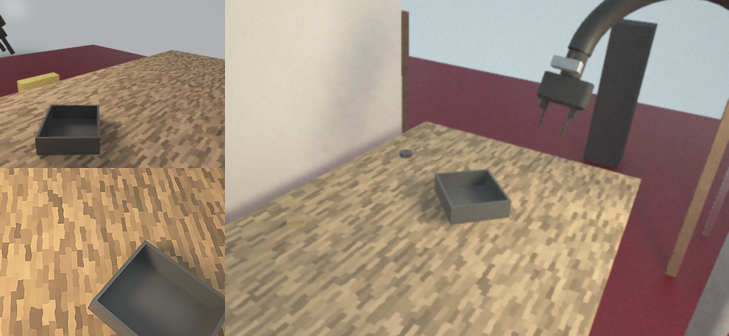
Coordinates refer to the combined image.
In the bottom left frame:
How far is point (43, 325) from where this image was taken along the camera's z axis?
31.2 centimetres

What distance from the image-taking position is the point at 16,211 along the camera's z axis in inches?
15.88

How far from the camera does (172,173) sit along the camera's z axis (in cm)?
55.0

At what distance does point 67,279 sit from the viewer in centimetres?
36.0

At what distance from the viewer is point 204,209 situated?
51.2cm

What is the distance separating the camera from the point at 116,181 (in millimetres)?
500

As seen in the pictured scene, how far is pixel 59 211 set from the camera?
1.398ft

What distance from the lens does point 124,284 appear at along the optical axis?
377 millimetres

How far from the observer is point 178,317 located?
14.62 inches
